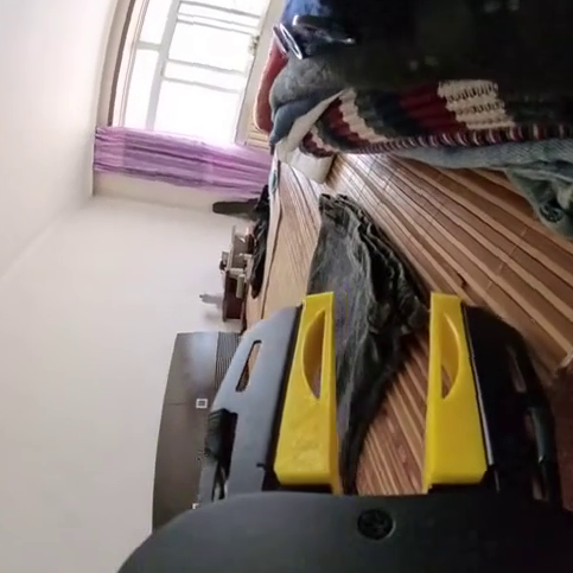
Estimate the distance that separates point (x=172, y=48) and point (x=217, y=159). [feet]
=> 5.5
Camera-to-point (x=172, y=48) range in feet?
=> 12.2
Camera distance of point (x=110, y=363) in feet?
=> 8.9
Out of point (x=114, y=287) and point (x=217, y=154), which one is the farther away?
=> point (x=217, y=154)
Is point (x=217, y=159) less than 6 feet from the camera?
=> no
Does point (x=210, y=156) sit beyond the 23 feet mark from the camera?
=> no
